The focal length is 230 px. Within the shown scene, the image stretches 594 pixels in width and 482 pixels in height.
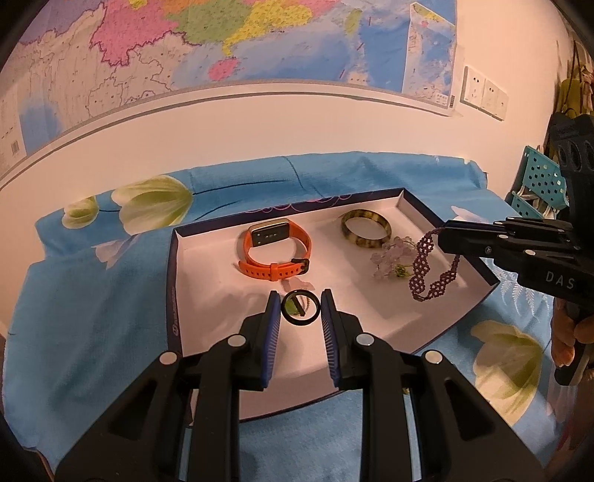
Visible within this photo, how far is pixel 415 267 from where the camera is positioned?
0.155 metres

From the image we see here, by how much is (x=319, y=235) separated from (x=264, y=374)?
0.637 ft

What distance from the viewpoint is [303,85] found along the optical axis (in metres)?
0.256

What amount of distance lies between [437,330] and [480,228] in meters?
0.102

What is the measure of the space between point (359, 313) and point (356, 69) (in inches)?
12.52

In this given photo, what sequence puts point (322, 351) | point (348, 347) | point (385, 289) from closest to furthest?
point (348, 347)
point (322, 351)
point (385, 289)

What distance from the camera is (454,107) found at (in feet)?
1.095

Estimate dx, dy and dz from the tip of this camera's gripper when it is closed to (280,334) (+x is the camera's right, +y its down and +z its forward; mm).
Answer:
(-14, 39, 35)

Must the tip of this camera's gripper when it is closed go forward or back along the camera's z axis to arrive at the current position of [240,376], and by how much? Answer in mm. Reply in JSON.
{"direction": "back", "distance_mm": 65}

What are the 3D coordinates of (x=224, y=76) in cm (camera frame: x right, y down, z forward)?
(-9.1, -20.1, 21.8)

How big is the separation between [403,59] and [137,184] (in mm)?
449

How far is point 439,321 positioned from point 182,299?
236mm

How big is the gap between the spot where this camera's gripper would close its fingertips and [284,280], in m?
0.073

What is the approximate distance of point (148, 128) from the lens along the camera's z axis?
0.224 meters

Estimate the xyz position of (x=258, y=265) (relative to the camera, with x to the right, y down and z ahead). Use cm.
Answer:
(-3.5, 2.3, 19.6)

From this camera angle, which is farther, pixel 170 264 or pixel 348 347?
pixel 170 264

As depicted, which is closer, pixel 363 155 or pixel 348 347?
pixel 348 347

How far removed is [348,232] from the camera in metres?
0.250

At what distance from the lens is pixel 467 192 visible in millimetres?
383

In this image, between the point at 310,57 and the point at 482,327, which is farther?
the point at 310,57

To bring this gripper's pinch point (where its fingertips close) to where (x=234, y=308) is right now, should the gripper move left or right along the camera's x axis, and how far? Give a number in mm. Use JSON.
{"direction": "left", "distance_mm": 54}

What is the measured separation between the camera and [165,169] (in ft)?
0.880

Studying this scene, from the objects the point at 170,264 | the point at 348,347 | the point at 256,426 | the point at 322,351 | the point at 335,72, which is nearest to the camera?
the point at 348,347

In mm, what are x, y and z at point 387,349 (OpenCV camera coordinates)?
(32, 40, 71)

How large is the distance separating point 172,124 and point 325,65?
219mm

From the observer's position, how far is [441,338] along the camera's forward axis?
161 mm

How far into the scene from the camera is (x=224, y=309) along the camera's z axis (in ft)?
0.583
